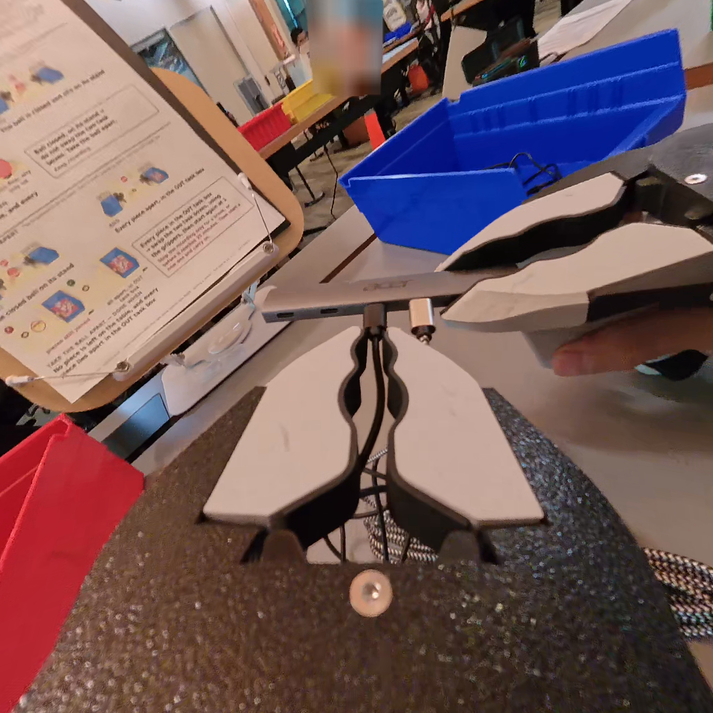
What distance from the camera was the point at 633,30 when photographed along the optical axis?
56.8 centimetres

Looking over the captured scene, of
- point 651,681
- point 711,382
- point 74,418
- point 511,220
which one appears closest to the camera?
point 651,681

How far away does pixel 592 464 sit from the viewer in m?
0.18

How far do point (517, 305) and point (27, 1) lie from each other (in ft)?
1.85

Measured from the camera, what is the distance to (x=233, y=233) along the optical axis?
39.2 centimetres

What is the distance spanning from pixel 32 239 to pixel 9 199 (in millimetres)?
41

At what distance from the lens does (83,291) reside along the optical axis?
1.139 ft

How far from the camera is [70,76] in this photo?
1.189 ft

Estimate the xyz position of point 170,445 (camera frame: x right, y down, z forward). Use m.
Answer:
(-0.215, 0.103, 0.411)

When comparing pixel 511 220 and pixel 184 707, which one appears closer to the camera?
pixel 184 707

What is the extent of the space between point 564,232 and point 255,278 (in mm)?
329

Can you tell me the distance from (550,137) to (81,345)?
55.9 centimetres

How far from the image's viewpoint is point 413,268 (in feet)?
1.37

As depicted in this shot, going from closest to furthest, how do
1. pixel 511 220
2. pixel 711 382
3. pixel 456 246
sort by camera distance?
1. pixel 511 220
2. pixel 711 382
3. pixel 456 246

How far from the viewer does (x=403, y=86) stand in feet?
15.98

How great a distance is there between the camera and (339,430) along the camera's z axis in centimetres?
8.1

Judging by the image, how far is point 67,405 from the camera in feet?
1.12

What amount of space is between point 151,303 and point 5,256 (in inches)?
4.86

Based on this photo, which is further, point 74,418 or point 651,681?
point 74,418

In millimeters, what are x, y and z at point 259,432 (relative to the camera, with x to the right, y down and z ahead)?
(-22, 18, 81)

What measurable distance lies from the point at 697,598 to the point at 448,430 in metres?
0.15

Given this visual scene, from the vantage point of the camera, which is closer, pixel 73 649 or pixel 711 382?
pixel 73 649

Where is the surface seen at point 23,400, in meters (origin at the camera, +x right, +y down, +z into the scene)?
(-1.464, 0.196, 1.594)
